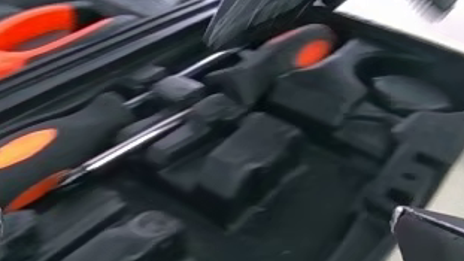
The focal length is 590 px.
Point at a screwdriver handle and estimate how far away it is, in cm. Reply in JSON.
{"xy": [30, 160], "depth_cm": 19.5}
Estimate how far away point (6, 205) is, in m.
0.185
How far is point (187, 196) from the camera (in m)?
0.205
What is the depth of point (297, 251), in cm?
19.0
